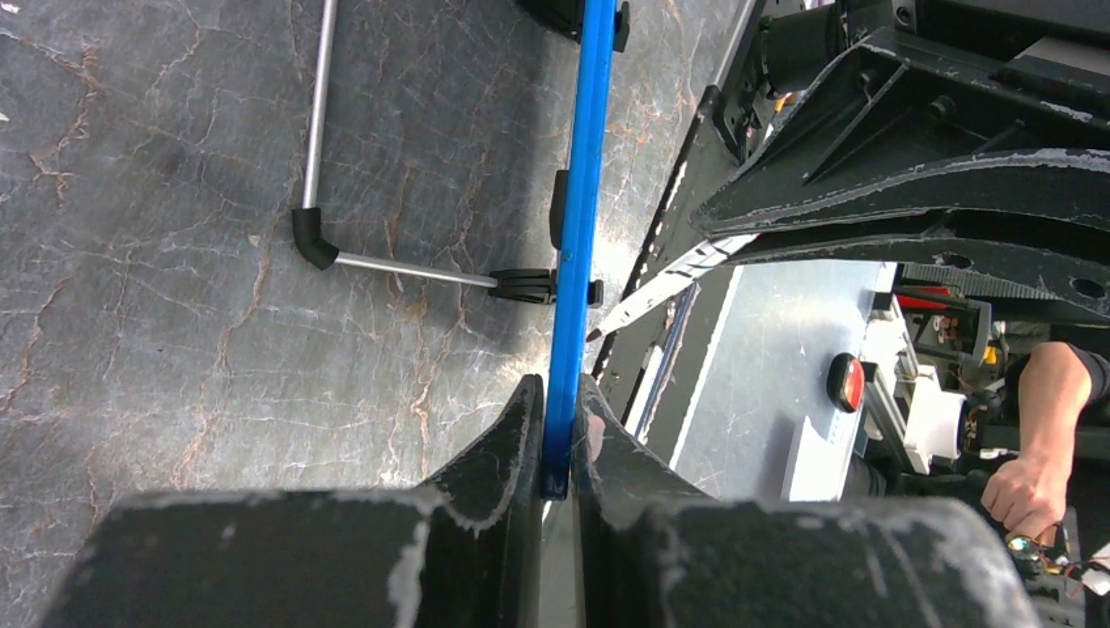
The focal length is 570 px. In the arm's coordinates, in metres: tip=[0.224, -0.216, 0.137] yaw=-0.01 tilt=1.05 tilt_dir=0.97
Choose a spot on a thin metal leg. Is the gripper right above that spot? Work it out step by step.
Thin metal leg: at (321, 81)
Where the gripper would land: (342, 343)
Gap right in the image ≈ -0.008 m
Gap up in the image ≈ 0.106 m
Image right, in the arm's axes = (cos(yaw), sin(yaw)) = (cos(-0.01), sin(-0.01)) = (1.000, -0.010)
Image up, in the arm's axes = (-sin(yaw), cos(yaw)) = (0.010, 1.000)
Move = gap right × image right + gap up × image up = -0.008 × (1.000, -0.010) + 0.106 × (0.010, 1.000) = (-0.007, 0.106) m
Goal = tip + move = (0.224, -0.216) + (-0.007, 0.106) = (0.217, -0.110) m
Distance to move = √((-0.007)² + 0.106²) = 0.106 m
Lined up (within 0.02 m)? 0.106 ≥ 0.02, so no
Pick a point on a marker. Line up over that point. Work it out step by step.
Marker: at (707, 255)
Where the gripper would land: (342, 343)
Gap right in the image ≈ 0.075 m
Gap up in the image ≈ 0.036 m
Image right, in the arm's axes = (cos(yaw), sin(yaw)) = (cos(-0.01), sin(-0.01)) = (1.000, -0.010)
Image up, in the arm's axes = (-sin(yaw), cos(yaw)) = (0.010, 1.000)
Move = gap right × image right + gap up × image up = 0.075 × (1.000, -0.010) + 0.036 × (0.010, 1.000) = (0.075, 0.035) m
Goal = tip + move = (0.224, -0.216) + (0.075, 0.035) = (0.299, -0.181) m
Distance to move = √(0.075² + 0.035²) = 0.083 m
Lined up to begin with (within 0.02 m)? 0.083 ≥ 0.02, so no
